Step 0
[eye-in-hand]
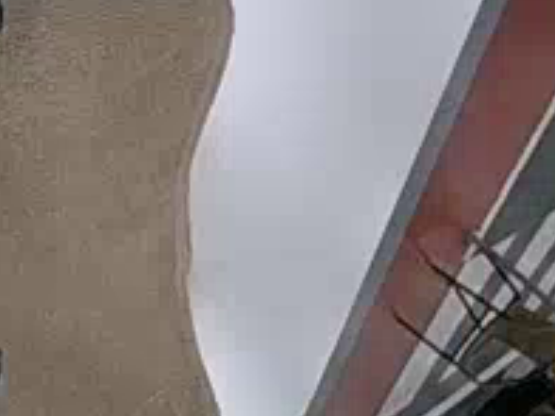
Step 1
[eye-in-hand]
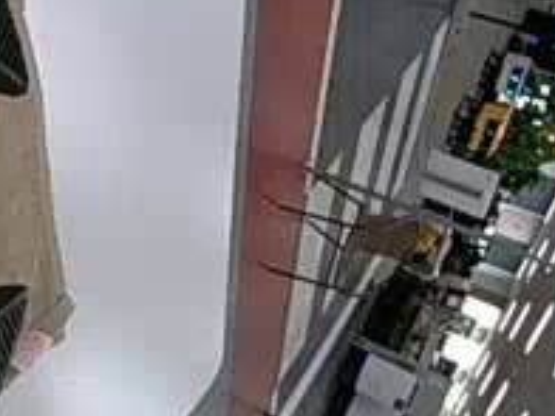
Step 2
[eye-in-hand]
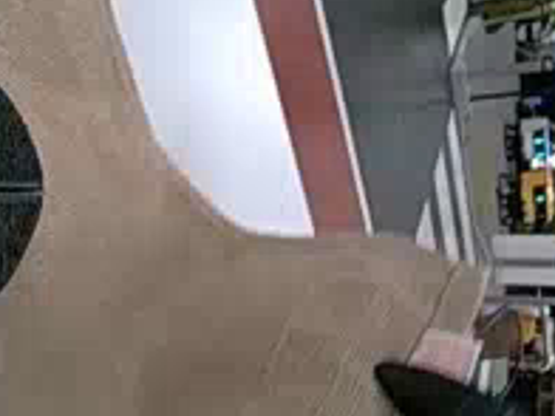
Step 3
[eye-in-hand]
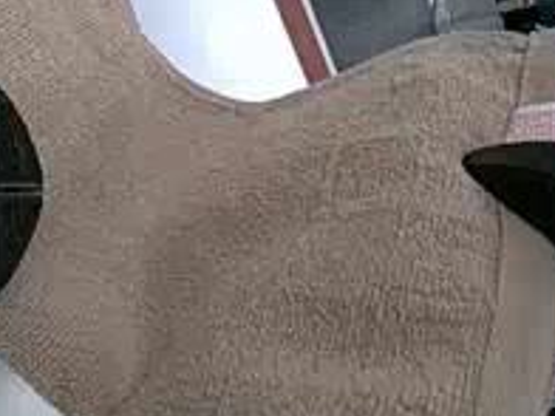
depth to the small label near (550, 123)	0.19 m
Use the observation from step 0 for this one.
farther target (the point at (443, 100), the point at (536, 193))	The point at (536, 193)
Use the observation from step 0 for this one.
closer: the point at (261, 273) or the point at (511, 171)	The point at (261, 273)
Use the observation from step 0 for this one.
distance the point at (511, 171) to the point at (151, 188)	3.28 m
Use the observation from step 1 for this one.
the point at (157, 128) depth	0.49 m
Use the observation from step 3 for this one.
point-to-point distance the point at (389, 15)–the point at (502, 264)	4.88 m
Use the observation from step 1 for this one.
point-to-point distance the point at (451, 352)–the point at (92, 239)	9.69 m
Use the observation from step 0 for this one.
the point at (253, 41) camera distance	0.37 m
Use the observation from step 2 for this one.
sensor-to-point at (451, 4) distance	7.00 m
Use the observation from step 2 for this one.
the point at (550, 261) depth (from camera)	7.21 m
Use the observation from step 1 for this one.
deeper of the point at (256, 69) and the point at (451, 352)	The point at (451, 352)
